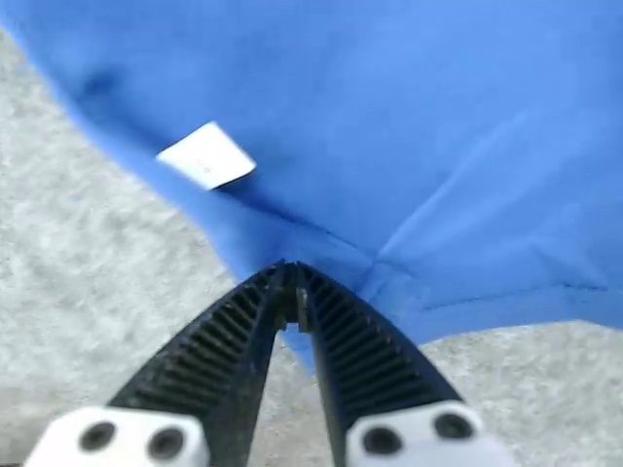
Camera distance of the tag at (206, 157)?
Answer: It's roughly 13.2 cm from the lens.
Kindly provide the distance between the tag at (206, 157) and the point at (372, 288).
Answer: approx 7.0 cm
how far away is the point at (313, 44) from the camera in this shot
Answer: Around 11.8 cm.
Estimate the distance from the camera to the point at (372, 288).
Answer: The camera is 15.1 cm from the point at (372, 288).
